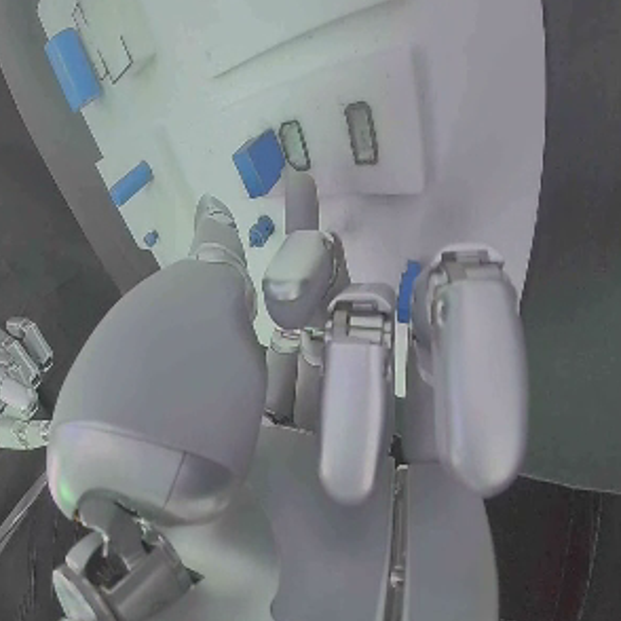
Prompt: Find the distance between point column 144, row 262 and the camera. Give it in centimetres. Leave out the unit.
Response: 38.5

Prompt: Roughly how far is point column 256, row 28 from the blue block at column 256, row 161 in the actual scene? Give it in centimetres. Leave out the unit.
Response: 5.0

Prompt: the depth at point column 358, row 148? Give it in centimetres. Leave out the unit.
Response: 12.1

Prompt: Say the depth of the blue block at column 256, row 161. Give it in centimetres. Leave out the unit.
Response: 12.2

Prompt: From this vantage point, how far off is point column 132, row 39? Give it in centimetres. Leave out the unit.
Response: 11.8

Prompt: Point column 127, row 119: less than 14 cm from camera? Write 1 for yes and 0 for no.
Response: 0

Prompt: Estimate the distance from the camera to point column 408, row 127. Give it in centimetres. Leave out the unit.
Response: 10.4

